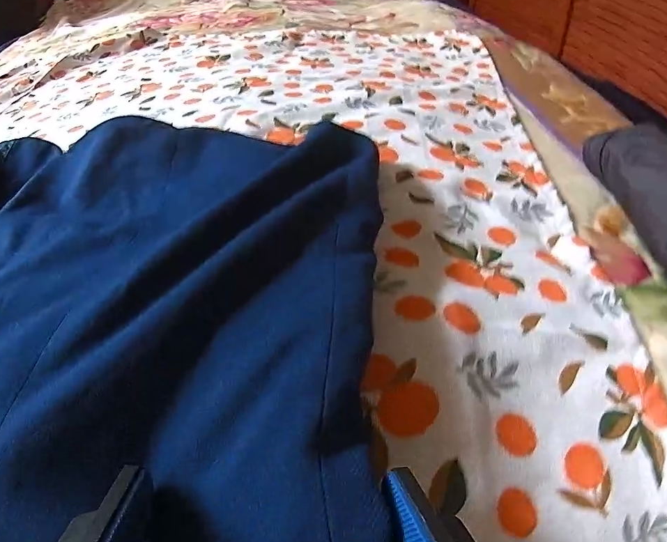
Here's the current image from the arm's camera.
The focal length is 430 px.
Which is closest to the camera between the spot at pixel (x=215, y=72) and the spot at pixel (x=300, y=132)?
the spot at pixel (x=300, y=132)

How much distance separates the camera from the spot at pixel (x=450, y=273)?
9.4 inches

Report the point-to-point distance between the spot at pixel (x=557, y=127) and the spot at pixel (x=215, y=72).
16.8 inches

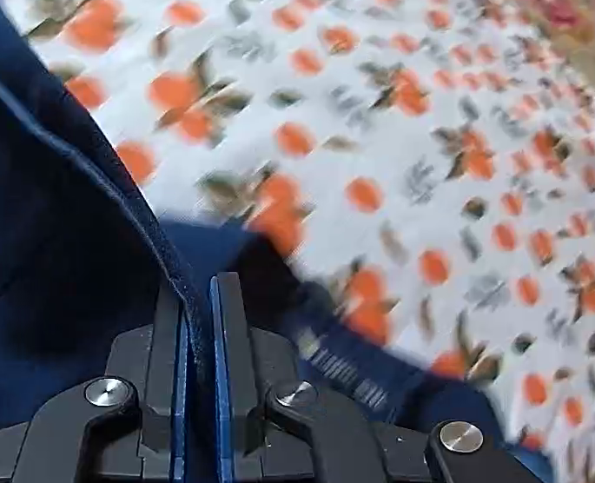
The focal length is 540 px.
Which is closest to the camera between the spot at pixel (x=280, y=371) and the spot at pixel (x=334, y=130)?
the spot at pixel (x=280, y=371)

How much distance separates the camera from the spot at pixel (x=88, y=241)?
5.4 inches

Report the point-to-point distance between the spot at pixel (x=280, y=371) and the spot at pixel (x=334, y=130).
8.7 inches

